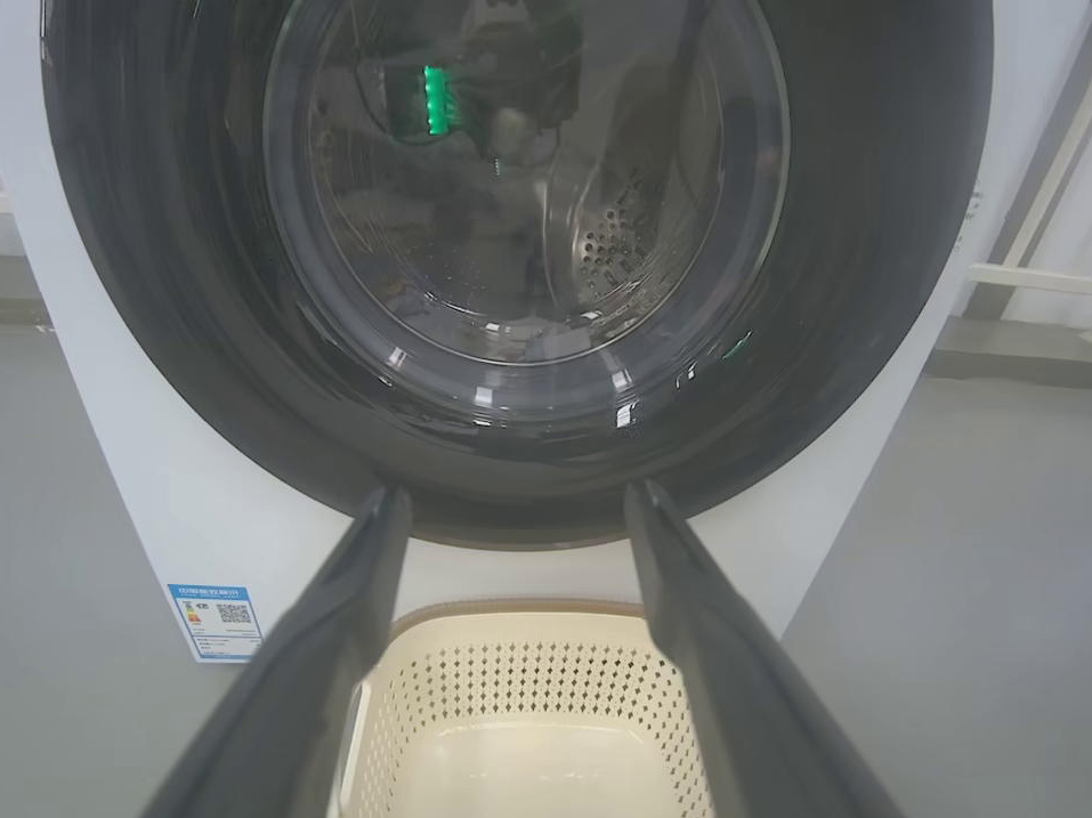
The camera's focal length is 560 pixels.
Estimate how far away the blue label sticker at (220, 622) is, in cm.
52.2
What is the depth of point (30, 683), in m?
0.520
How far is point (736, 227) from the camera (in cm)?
34.6
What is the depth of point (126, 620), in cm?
59.2
